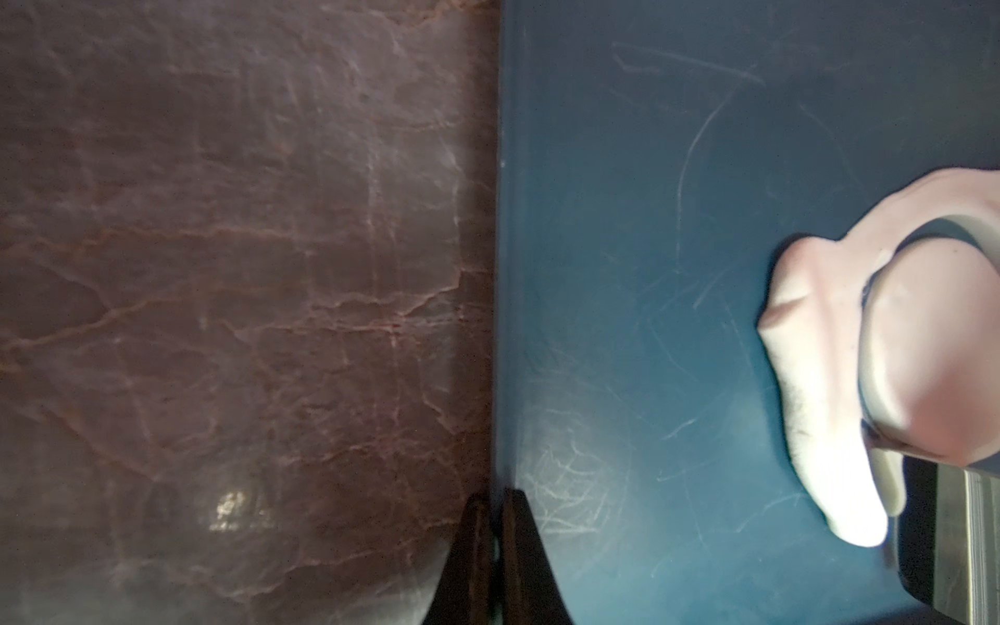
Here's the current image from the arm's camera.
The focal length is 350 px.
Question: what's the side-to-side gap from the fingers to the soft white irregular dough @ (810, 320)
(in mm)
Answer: 95 right

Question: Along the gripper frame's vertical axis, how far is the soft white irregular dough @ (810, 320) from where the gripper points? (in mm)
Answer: 38 up

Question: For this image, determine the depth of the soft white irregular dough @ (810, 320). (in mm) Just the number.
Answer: 105

